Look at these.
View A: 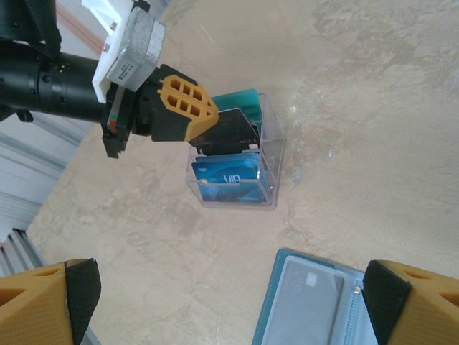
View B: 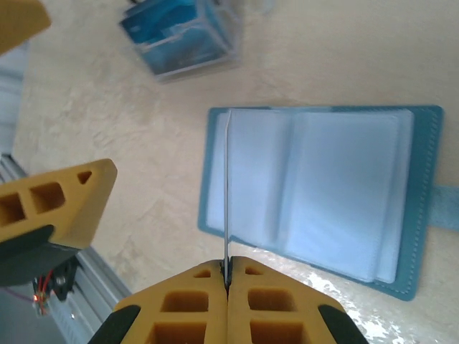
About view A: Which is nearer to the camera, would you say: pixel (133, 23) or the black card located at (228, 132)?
pixel (133, 23)
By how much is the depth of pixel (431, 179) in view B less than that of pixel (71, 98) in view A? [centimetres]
9.0
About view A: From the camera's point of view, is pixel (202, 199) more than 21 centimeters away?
Yes
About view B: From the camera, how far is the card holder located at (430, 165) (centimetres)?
14.6
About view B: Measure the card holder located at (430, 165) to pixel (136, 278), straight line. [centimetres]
28.8
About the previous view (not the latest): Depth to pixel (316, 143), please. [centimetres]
32.8
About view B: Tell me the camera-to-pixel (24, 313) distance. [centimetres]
51.1
